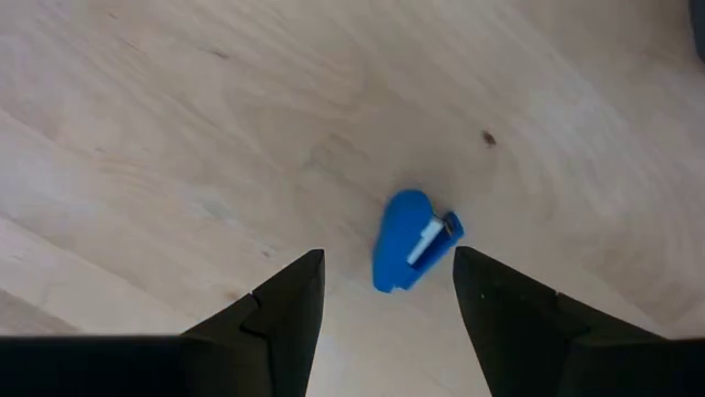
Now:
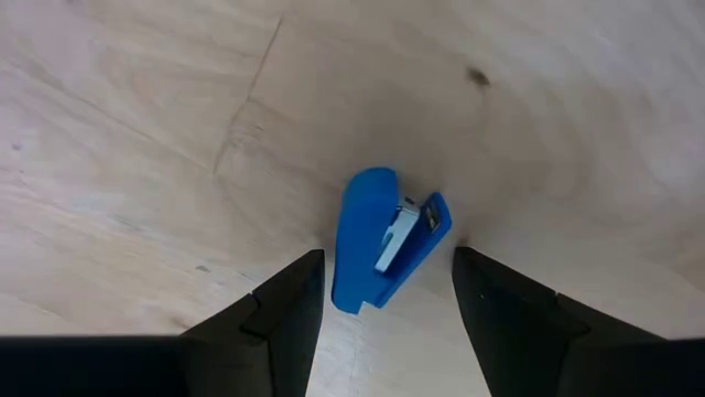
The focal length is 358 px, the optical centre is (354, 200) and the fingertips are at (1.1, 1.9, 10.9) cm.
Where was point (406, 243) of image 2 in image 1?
[431, 245]
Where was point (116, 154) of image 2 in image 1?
[221, 160]
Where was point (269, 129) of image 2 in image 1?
[340, 155]
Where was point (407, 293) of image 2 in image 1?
[421, 284]
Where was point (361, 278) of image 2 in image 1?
[395, 267]
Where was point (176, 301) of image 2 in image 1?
[235, 279]
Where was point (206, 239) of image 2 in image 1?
[273, 230]
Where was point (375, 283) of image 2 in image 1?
[405, 272]
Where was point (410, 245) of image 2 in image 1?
[433, 246]
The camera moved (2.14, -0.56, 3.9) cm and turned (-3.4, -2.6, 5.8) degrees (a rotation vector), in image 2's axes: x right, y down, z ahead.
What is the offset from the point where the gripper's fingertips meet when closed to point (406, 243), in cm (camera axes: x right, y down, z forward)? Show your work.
Match in image 1: (431, 245)
Lens distortion: small
Without the rotation = (431, 245) rotated by (3.4, 2.6, -5.8) degrees = (451, 215)
Disparity in x = 451 - 406 = 45 px
Pixels from centre = 451 - 354 = 97 px
Depth = (focal length * move right - pixels from centre * move ahead) / disparity = (358 * 2.14 - 97 * 3.9) / 45 = (766.12 - 378.3) / 45 = 387.82 / 45 = 8.6 cm
Right of the camera = (x - centre x) * depth / focal length = (406 - 354) * 8.6 / 358 = 1.2 cm
Down from the camera = (y - centre y) * depth / focal length = (243 - 200) * 8.6 / 358 = 1.0 cm
Offset = (right, down, depth) - fingertips = (1.2, 1.0, 8.6) - (1.1, 1.9, 10.9) = (0.1, -0.9, -2.3) cm
Would the fingertips close on that exact spot? maybe
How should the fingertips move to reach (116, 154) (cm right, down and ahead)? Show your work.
Match in image 1: (221, 160)
Lens distortion: small
Without the rotation = (221, 160) rotated by (3.4, 2.6, -5.8) degrees = (234, 152)
Disparity in x = 234 - 116 = 118 px
Pixels from centre = 234 - 354 = -120 px
Depth = (focal length * move right - pixels from centre * move ahead) / disparity = (358 * 2.14 - (-120) * 3.9) / 118 = (766.12 - (-468)) / 118 = 1234.12 / 118 = 10.5 cm
Right of the camera = (x - centre x) * depth / focal length = (116 - 354) * 10.5 / 358 = -7.0 cm
Down from the camera = (y - centre y) * depth / focal length = (154 - 200) * 10.5 / 358 = -1.3 cm
Offset = (right, down, depth) - fingertips = (-7.0, -1.3, 10.5) - (1.1, 1.9, 10.9) = (-8.1, -3.2, -0.4) cm
Would the fingertips close on that exact spot? no
